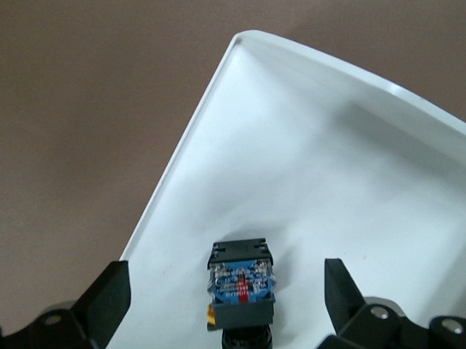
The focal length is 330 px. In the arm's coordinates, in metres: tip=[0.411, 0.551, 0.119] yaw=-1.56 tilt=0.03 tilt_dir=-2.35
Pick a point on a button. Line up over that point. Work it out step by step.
Button: pixel (241, 280)
Going straight down, the gripper lands at: (228, 245)
Gap right in the image ≈ 0.008 m
Gap up in the image ≈ -0.014 m
Image right, in the arm's axes = (cos(yaw), sin(yaw)) = (cos(-1.56), sin(-1.56)) = (0.011, -1.000)
Image up, in the arm's axes = (-sin(yaw), cos(yaw)) = (1.000, 0.011)
Move = gap right × image right + gap up × image up = 0.008 × (0.011, -1.000) + (-0.014) × (1.000, 0.011) = (-0.014, -0.008) m
New position = tip + move = (0.411, 0.551) + (-0.014, -0.008) = (0.397, 0.543) m
Length of the move = √((-0.014)² + (-0.008)²) = 0.016 m
Lined up before the move (within 0.02 m)? 0.016 < 0.02, so yes
